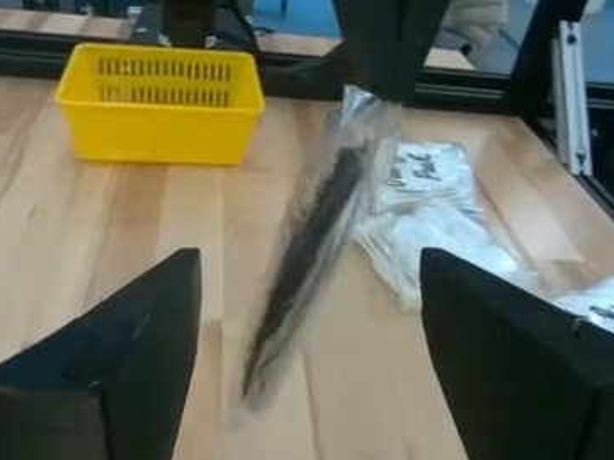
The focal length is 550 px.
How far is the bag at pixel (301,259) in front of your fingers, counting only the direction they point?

12 mm.

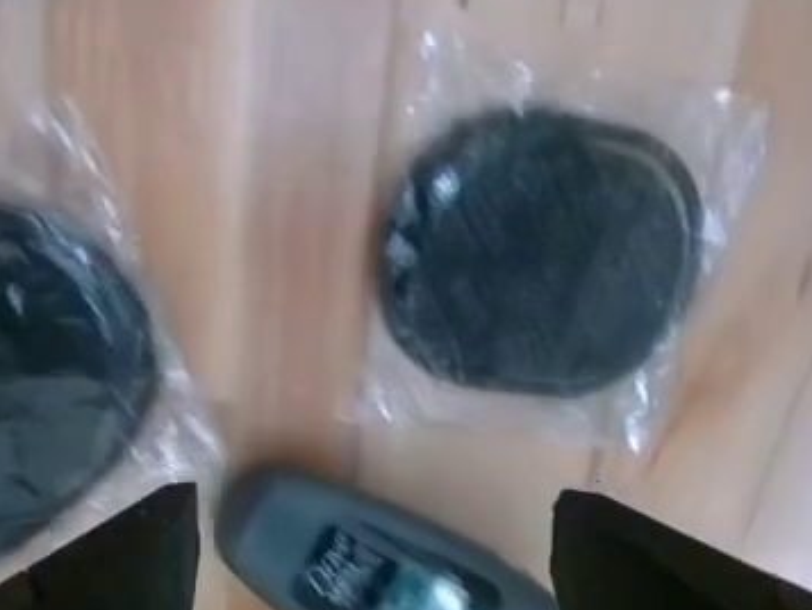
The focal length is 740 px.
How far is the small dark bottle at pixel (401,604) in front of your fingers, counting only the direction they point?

60 mm.

